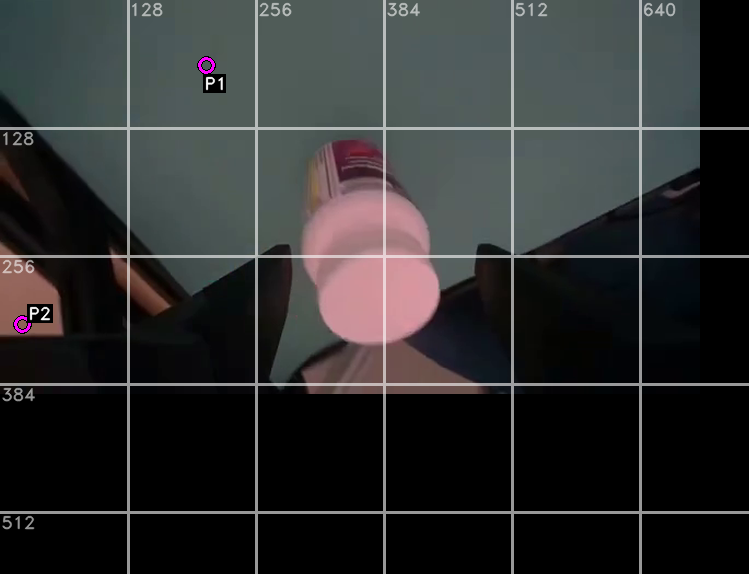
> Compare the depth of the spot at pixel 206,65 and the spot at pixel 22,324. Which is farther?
spot at pixel 22,324
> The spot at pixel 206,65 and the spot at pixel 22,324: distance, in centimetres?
25.1
